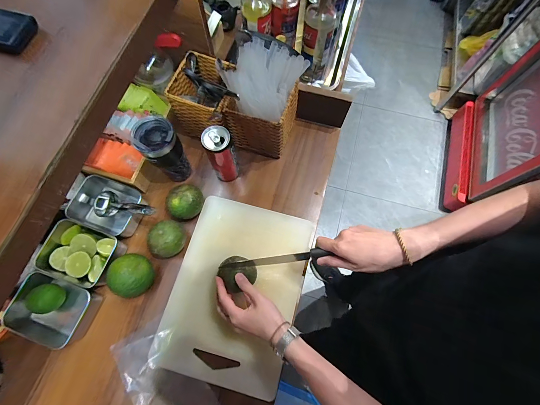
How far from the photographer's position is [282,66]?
475 mm

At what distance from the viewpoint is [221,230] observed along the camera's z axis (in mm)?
581

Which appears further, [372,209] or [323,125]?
[372,209]

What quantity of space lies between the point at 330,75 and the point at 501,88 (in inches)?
44.16

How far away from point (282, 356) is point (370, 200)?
4.063ft

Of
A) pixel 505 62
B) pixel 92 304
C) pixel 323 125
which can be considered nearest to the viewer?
pixel 92 304

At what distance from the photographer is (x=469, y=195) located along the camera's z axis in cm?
127.7

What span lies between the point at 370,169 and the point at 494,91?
73.1 centimetres

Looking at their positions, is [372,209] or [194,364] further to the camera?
[372,209]

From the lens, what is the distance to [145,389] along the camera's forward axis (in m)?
0.491

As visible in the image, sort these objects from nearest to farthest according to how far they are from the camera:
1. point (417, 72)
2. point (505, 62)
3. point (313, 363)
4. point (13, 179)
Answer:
1. point (313, 363)
2. point (13, 179)
3. point (505, 62)
4. point (417, 72)

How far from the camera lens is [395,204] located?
58.03 inches

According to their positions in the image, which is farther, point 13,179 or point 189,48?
point 189,48

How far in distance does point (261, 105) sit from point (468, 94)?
5.239 ft

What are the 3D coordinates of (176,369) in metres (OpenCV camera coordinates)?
(-0.176, 0.313, 0.497)

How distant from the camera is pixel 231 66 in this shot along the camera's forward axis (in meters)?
0.564

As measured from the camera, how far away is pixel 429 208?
1.462 m

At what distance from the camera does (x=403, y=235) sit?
0.375m

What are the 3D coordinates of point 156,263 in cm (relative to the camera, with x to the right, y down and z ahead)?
(-24.7, 13.3, 57.8)

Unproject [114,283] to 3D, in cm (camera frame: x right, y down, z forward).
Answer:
(-28.2, 14.8, 48.2)

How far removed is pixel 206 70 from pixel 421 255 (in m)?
0.573

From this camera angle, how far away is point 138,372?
49.5 centimetres

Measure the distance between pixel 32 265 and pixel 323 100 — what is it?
2.258ft
